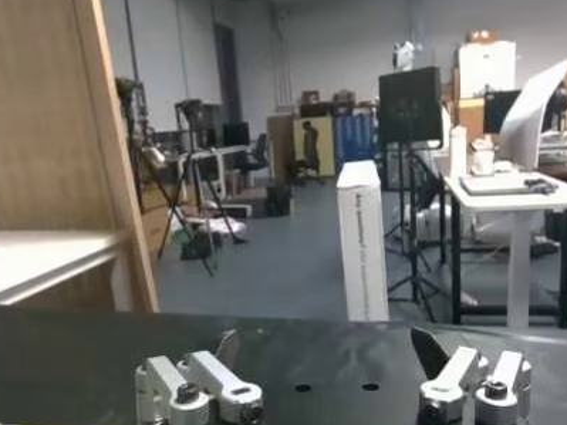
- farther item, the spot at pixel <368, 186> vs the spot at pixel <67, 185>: The spot at pixel <67, 185>
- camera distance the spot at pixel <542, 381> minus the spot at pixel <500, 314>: -1.77 m
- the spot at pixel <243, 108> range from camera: 7.68 m
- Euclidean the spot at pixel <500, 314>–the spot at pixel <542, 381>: 1.98 m
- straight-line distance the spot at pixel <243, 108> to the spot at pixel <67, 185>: 6.19 m
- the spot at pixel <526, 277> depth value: 1.39 m
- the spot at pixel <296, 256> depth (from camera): 3.71 m
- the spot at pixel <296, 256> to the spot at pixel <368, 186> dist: 2.53 m
